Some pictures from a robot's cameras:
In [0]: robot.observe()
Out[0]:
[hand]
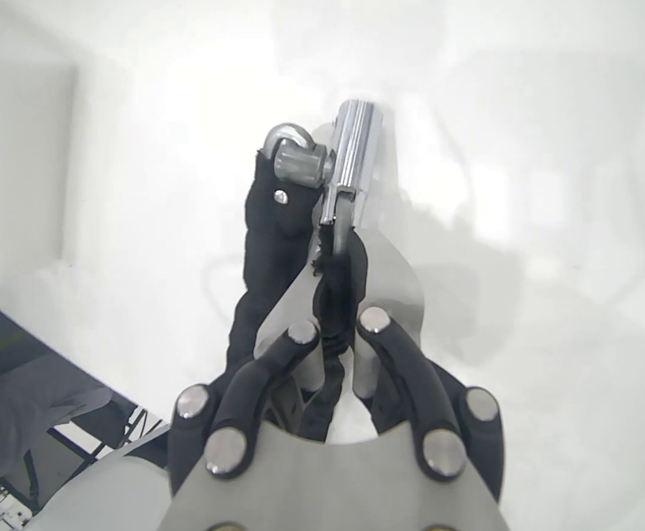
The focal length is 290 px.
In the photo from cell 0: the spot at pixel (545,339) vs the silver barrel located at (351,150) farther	The spot at pixel (545,339)
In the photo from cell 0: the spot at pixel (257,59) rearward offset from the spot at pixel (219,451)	6.7 cm
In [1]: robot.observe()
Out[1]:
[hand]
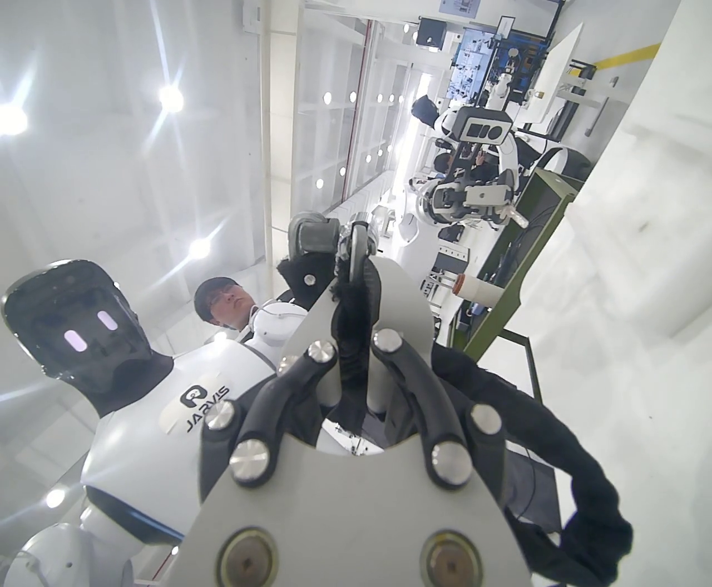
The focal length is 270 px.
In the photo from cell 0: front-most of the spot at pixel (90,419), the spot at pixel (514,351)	The spot at pixel (514,351)
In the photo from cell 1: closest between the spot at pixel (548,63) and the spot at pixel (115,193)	The spot at pixel (548,63)
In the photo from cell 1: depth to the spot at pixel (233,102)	344.7 cm
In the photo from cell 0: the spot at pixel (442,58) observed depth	10.3 cm
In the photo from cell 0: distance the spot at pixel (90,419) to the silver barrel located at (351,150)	183.8 cm
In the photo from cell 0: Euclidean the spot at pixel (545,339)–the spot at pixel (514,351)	1.6 cm
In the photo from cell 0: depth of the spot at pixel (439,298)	14.4 cm
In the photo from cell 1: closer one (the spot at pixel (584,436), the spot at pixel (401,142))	The spot at pixel (584,436)
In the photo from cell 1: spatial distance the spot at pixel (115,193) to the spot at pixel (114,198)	5.7 cm
